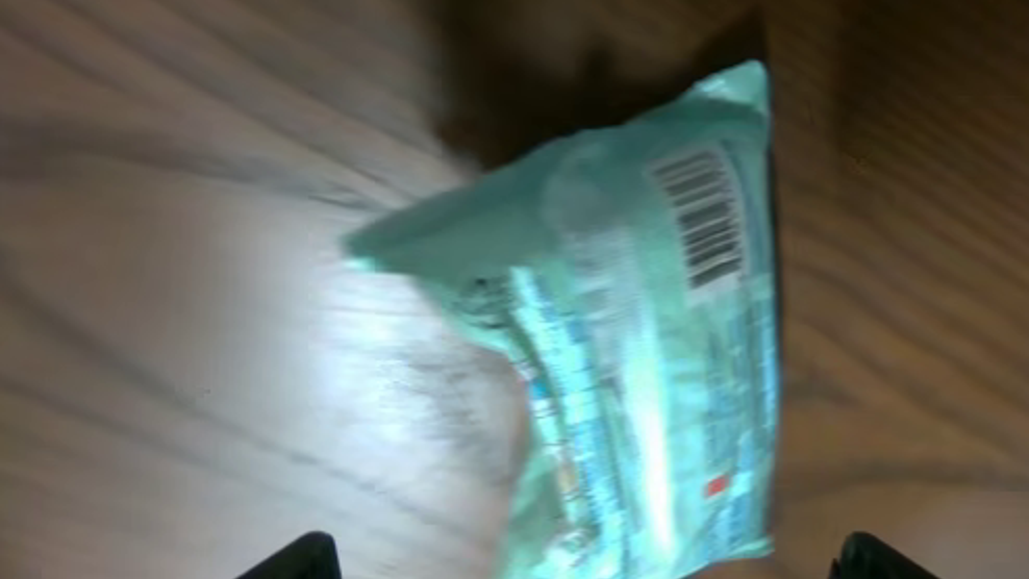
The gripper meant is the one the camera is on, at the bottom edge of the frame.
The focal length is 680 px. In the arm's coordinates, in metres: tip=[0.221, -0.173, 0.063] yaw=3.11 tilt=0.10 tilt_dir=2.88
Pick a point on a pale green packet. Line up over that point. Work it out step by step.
Pale green packet: at (625, 409)
Where the gripper would land: (560, 469)
Offset right in the picture ≈ 0.011 m
Offset up in the picture ≈ 0.010 m
Picture right, in the arm's axes = (cos(yaw), sin(yaw)) = (cos(3.11), sin(3.11)) = (-1.000, 0.032)
Picture up, in the arm's axes = (-sin(yaw), cos(yaw)) = (-0.032, -1.000)
Move = offset right · picture right + offset up · picture up = 0.011 · (-1.000, 0.032) + 0.010 · (-0.032, -1.000) = (-0.011, -0.010) m
Target = tip + move = (0.221, -0.173) + (-0.011, -0.010) = (0.210, -0.183) m
Distance to move = √((-0.011)² + (-0.010)²) = 0.015 m
Lined up to begin with (within 0.02 m)? 0.015 < 0.02, so yes
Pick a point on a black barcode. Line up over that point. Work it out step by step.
Black barcode: at (711, 217)
Where the gripper would land: (560, 469)
Offset right in the picture ≈ 0.025 m
Offset up in the picture ≈ 0.040 m
Picture right, in the arm's axes = (cos(yaw), sin(yaw)) = (cos(3.11), sin(3.11)) = (-1.000, 0.032)
Picture up, in the arm's axes = (-sin(yaw), cos(yaw)) = (-0.032, -1.000)
Move = offset right · picture right + offset up · picture up = 0.025 · (-1.000, 0.032) + 0.040 · (-0.032, -1.000) = (-0.026, -0.039) m
Target = tip + move = (0.221, -0.173) + (-0.026, -0.039) = (0.195, -0.212) m
Distance to move = √((-0.026)² + (-0.039)²) = 0.047 m
Lined up to begin with (within 0.02 m)? 0.047 ≥ 0.02, so no
